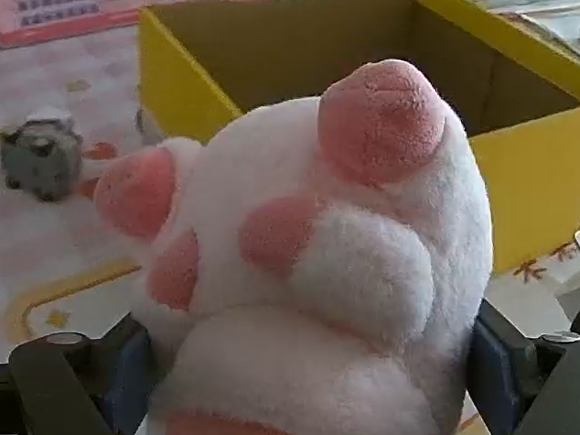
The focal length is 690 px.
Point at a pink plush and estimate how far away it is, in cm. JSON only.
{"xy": [323, 288], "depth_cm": 10.5}
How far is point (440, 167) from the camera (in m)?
0.112
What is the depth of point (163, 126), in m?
0.441
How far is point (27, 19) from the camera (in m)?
0.645
